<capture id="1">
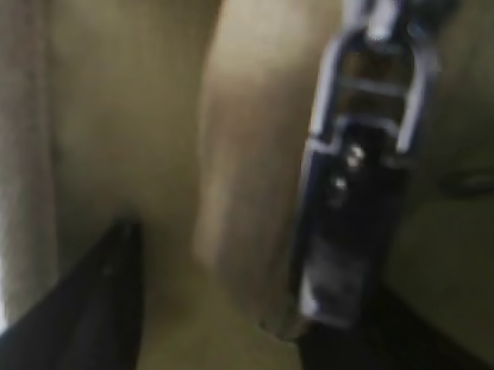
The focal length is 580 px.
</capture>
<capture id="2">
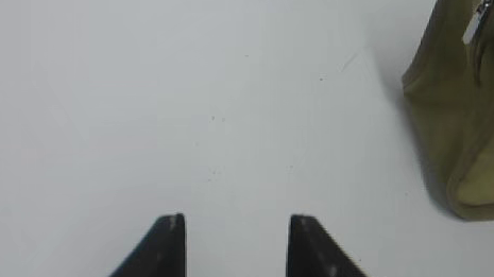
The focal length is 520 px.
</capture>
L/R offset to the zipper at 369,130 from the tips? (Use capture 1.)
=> right 1.7 centimetres
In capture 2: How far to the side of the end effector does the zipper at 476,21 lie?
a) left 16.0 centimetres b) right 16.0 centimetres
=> b
